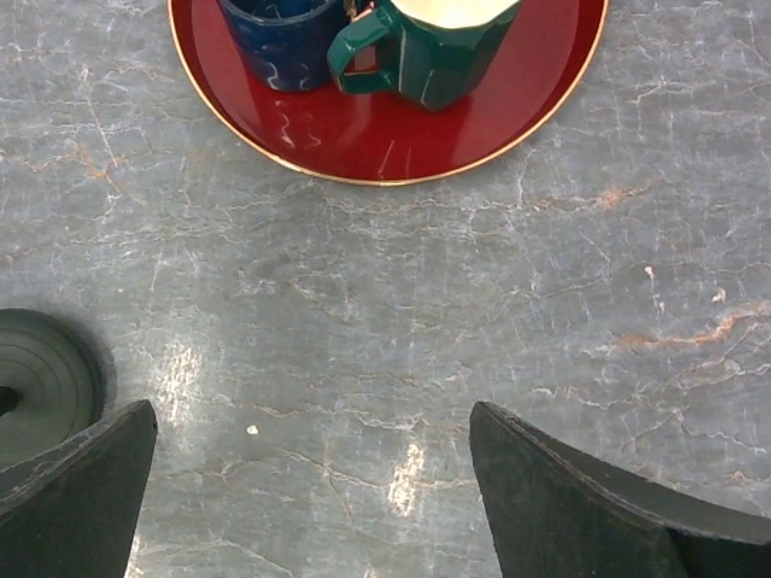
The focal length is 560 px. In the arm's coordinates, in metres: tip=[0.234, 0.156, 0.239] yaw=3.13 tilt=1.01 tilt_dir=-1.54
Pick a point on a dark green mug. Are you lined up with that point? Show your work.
Dark green mug: pixel (436, 43)
Spot straight below the gripper: (342, 413)
Offset right in the picture ~ 0.057 m
Offset up in the picture ~ 0.193 m
Picture right, in the arm's axes = (cos(yaw), sin(yaw)) = (cos(3.13), sin(3.13)) = (-1.000, 0.012)
Picture up, in the arm's axes = (-sin(yaw), cos(yaw)) = (-0.012, -1.000)
Move = offset right * picture right + offset up * picture up = 0.057 * (-1.000, 0.012) + 0.193 * (-0.012, -1.000) = (-0.059, -0.192) m
Target = tip + move = (0.234, 0.156) + (-0.059, -0.192) = (0.175, -0.036) m
Distance to move = sqrt((-0.059)**2 + (-0.192)**2) = 0.201 m
Lined up (within 0.02 m)? 0.201 >= 0.02, so no
